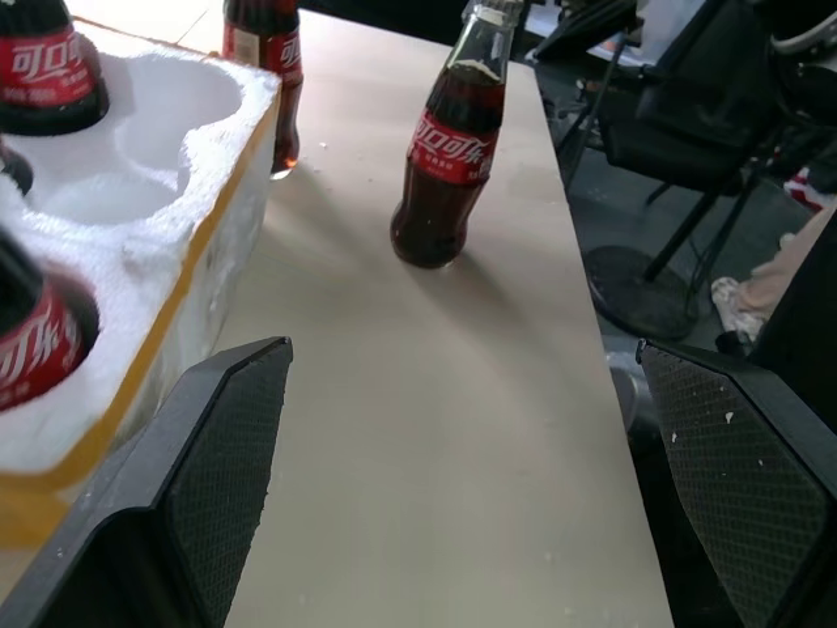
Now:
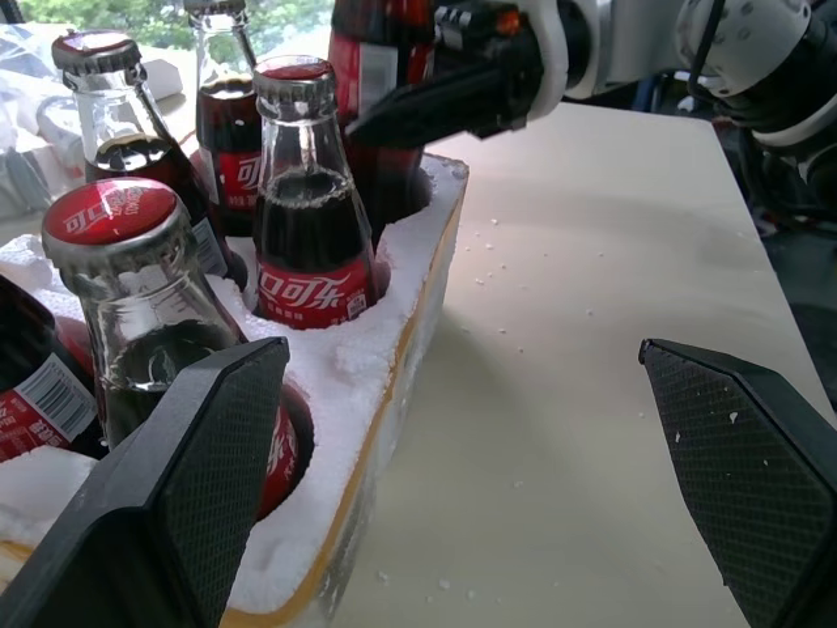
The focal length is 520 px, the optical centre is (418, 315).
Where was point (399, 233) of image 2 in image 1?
[201, 139]
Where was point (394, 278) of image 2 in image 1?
[193, 180]
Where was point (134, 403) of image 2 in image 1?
out of view
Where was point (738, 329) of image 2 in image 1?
[533, 252]
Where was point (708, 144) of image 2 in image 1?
[529, 90]
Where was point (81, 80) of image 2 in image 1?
out of view
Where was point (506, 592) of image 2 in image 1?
[311, 473]
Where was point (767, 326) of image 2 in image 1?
[556, 250]
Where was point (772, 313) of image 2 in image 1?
[561, 239]
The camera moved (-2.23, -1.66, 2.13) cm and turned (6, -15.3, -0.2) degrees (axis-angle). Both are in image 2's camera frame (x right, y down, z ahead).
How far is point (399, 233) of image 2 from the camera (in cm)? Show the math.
Match in image 1: (201, 139)
Lens distortion: small
Corrected for the turn = (201, 139) rotated by (-6, 15.3, 0.2) degrees = (355, 207)
Shift in x = 355 - 399 = -44 px
Pixels from centre = 355 - 418 = -63 px
Depth = (focal length · move right - pixels from centre · move ahead) / shift = (520 · (-2.23) - (-63) · 2.13) / (-44) = (-1159.6 - (-134.19)) / (-44) = -1025.41 / (-44) = 23.3 cm
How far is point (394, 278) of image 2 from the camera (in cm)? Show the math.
Match in image 1: (193, 180)
Lens distortion: small
Corrected for the turn = (193, 180) rotated by (-6, 15.3, 0.2) degrees = (347, 244)
Shift in x = 347 - 394 = -47 px
Pixels from centre = 347 - 418 = -71 px
Depth = (focal length · move right - pixels from centre · move ahead) / shift = (520 · (-2.23) - (-71) · 2.13) / (-47) = (-1159.6 - (-151.23)) / (-47) = -1008.37 / (-47) = 21.5 cm
